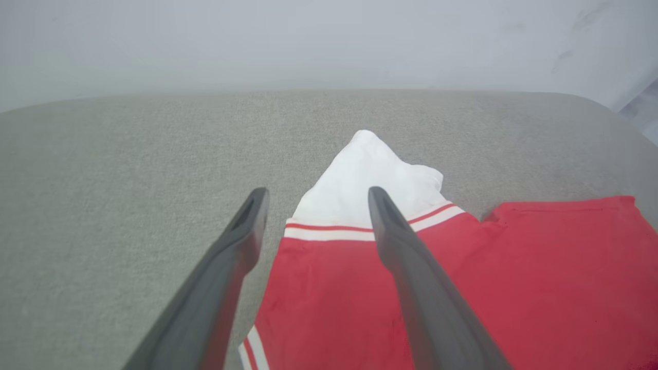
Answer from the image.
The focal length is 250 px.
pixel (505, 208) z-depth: 0.260 m.
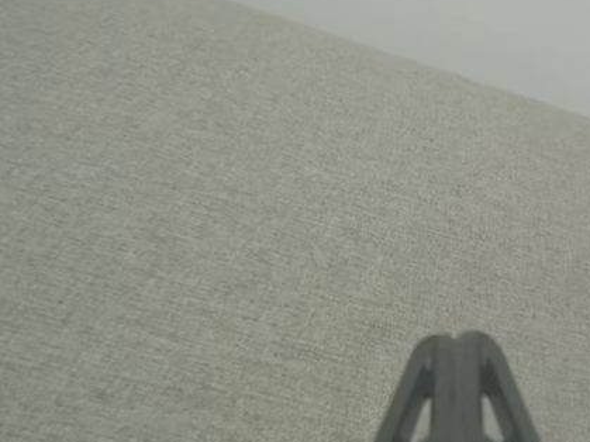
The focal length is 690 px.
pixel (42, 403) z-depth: 0.201 m.
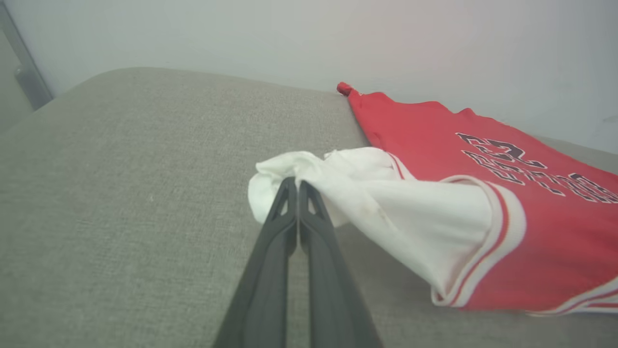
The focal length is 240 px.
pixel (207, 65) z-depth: 0.525 m.
